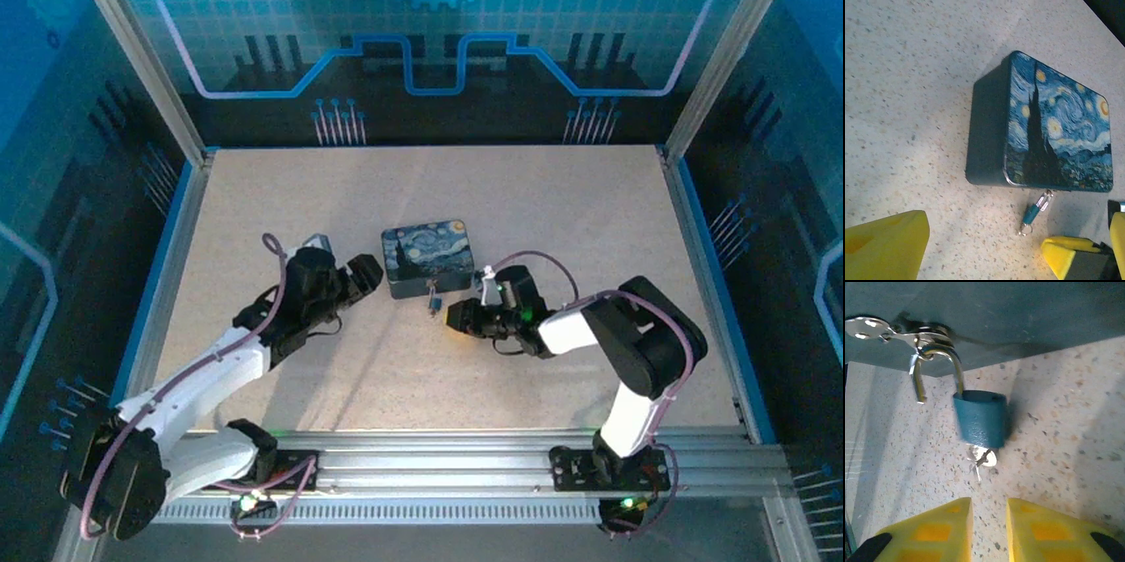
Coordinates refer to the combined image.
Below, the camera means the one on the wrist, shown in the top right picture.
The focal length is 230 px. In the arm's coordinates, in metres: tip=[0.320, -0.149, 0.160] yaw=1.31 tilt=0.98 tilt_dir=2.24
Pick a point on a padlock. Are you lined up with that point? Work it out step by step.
Padlock: at (1034, 213)
Going straight down, the gripper lands at: (909, 209)
Error right in the picture ≈ 0.132 m
Error up in the picture ≈ -0.006 m
Picture right, in the arm's axes = (cos(yaw), sin(yaw)) = (cos(1.31), sin(1.31)) = (0.258, 0.966)
Picture up, in the arm's axes = (-sin(yaw), cos(yaw)) = (-0.966, 0.258)
Move = error right × picture right + error up × picture up = 0.132 × (0.258, 0.966) + (-0.006) × (-0.966, 0.258) = (0.040, 0.126) m
Target = tip + move = (0.320, -0.149) + (0.040, 0.126) = (0.360, -0.023) m
Length of the move = √(0.040² + 0.126²) = 0.132 m
Lined up (within 0.02 m)? 0.132 ≥ 0.02, so no
